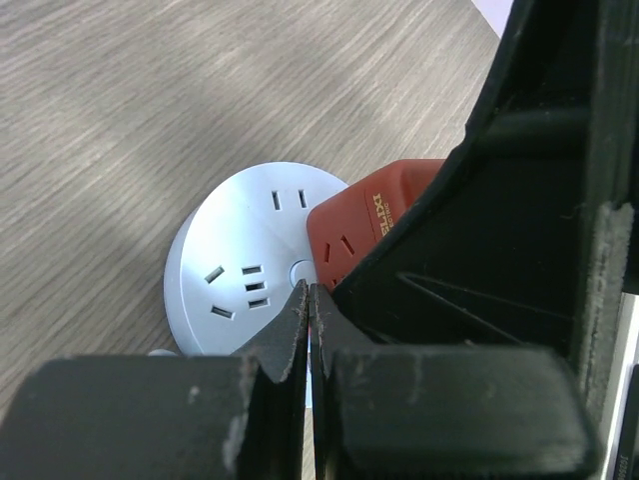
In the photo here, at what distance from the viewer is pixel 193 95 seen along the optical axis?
187 millimetres

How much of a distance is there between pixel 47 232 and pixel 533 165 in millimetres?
161

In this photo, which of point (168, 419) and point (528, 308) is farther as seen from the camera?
point (528, 308)

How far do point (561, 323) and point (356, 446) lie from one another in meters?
0.059

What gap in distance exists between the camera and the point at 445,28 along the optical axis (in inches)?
11.86

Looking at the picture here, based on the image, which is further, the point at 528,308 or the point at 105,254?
the point at 105,254

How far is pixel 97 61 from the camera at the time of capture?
169mm

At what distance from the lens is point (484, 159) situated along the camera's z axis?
71mm

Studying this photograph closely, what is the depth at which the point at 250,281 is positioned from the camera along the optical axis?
14.7 centimetres

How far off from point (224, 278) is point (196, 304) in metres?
0.013

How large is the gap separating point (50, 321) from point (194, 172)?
0.082 m

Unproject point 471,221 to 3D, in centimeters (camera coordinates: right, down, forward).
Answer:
(3.1, -0.4, 8.0)

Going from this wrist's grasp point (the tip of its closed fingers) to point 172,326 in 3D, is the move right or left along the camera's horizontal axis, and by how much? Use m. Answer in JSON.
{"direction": "left", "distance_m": 0.054}

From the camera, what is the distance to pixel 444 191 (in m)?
0.081

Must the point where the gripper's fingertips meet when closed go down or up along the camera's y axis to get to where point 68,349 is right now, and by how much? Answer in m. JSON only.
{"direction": "down", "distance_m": 0.021}

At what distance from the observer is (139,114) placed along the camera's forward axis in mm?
173

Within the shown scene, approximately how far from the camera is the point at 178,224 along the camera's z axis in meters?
0.170

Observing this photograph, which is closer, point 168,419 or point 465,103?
point 168,419

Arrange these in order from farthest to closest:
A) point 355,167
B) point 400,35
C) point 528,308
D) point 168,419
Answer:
point 400,35, point 355,167, point 528,308, point 168,419

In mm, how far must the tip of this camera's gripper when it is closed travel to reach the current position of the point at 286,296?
11

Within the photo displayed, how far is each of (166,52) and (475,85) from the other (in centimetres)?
22.9

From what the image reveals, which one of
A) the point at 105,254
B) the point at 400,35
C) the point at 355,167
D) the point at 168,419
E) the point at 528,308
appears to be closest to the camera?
the point at 168,419

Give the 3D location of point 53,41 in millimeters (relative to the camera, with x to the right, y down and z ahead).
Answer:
(-112, -84, 163)

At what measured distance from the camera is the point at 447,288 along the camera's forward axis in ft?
0.305

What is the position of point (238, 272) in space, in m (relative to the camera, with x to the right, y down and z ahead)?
(-0.030, 0.011, 0.145)

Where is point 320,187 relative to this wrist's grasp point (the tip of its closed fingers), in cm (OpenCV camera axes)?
(0.4, -4.2, 2.4)

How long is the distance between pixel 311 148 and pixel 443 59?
0.150 meters
